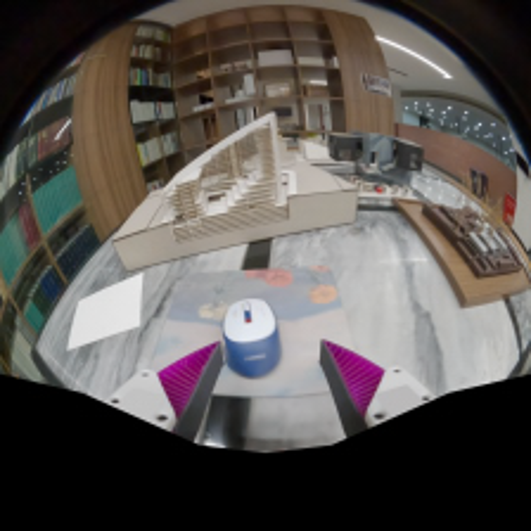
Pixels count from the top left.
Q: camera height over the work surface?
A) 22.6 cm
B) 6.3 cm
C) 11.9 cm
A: A
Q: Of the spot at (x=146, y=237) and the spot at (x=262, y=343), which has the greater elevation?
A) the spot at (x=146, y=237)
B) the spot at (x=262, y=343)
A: A
